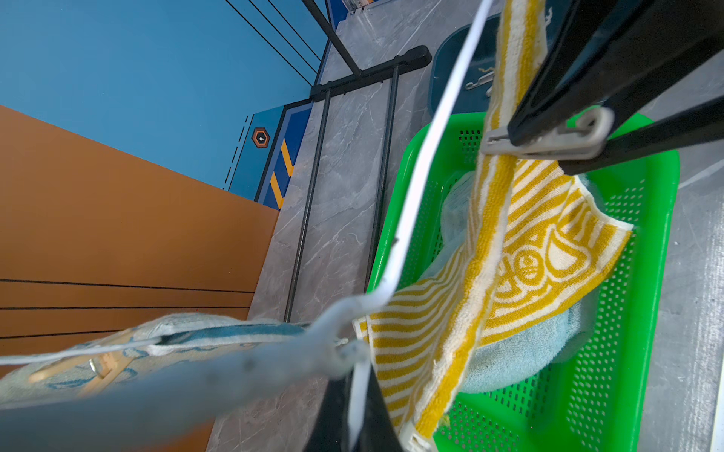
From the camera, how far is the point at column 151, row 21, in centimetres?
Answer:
About 40.8 cm
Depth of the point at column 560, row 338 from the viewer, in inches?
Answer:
About 10.5 in
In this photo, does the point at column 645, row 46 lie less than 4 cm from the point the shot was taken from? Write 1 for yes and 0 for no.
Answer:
0
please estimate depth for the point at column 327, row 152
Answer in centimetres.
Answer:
About 61.0 cm
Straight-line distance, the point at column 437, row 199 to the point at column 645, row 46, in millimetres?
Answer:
About 356 mm
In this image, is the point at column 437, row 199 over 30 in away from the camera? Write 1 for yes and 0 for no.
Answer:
0
